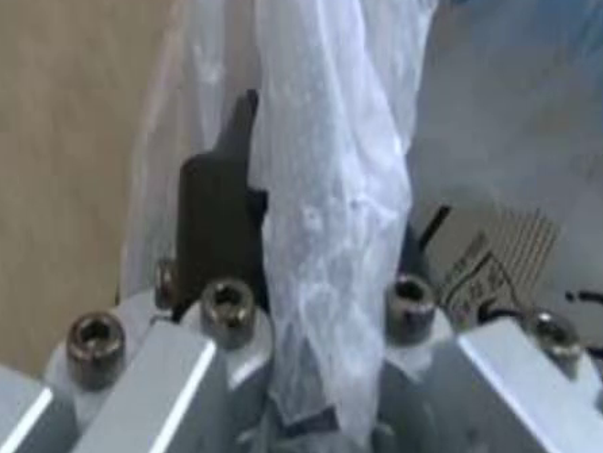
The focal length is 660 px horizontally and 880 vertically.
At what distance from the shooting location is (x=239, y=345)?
101mm

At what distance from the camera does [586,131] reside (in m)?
0.234

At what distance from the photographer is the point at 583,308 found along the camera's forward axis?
0.849ft

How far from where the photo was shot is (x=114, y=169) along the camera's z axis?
1.555ft

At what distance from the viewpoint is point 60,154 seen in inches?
18.17

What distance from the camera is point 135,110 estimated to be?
1.624 feet

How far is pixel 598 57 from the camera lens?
219 mm
